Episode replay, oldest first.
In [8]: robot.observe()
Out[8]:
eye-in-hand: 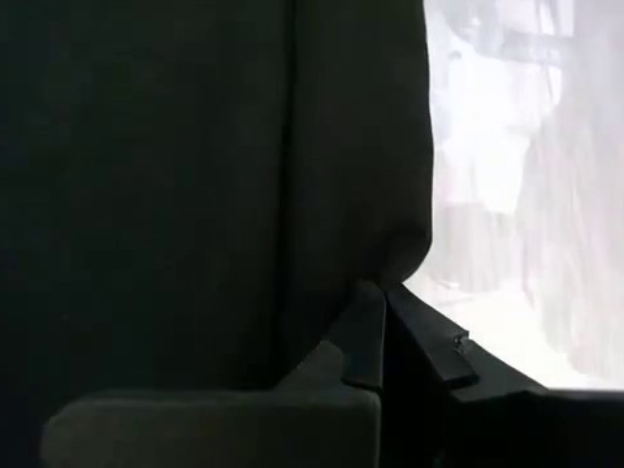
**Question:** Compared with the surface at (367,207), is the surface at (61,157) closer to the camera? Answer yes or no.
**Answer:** Yes

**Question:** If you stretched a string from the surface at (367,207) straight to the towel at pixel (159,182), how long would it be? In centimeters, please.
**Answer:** 5.6

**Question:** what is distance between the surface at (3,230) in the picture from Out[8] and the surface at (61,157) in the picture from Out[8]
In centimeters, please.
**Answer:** 2.0

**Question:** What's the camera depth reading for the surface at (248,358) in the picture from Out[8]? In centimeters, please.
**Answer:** 10.7

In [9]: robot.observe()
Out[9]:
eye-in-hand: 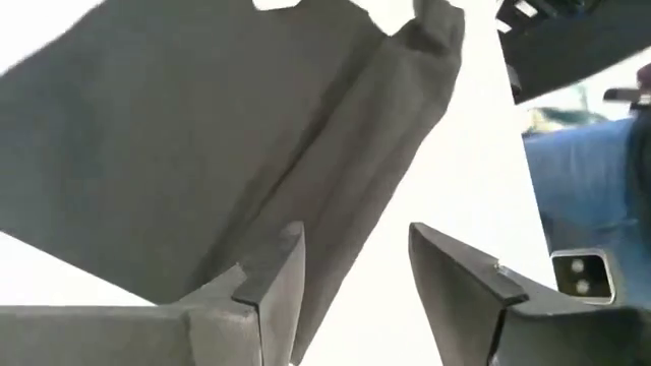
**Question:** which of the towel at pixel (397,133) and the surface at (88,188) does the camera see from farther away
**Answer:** towel at pixel (397,133)

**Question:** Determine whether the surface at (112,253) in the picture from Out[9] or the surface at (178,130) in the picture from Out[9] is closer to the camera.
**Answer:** surface at (112,253) in the picture from Out[9]

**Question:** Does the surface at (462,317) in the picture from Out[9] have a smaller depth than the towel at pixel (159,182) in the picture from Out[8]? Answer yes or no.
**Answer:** Yes

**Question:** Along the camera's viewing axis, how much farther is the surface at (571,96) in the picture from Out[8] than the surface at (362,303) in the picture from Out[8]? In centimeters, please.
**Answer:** 9.3

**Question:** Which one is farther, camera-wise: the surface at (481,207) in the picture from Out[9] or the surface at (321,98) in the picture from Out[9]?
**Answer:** surface at (481,207) in the picture from Out[9]

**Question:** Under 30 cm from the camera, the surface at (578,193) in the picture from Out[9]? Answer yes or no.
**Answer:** No

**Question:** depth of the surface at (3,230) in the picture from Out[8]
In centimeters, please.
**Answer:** 9.3

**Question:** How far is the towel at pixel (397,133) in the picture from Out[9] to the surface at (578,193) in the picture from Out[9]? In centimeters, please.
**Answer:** 74.7

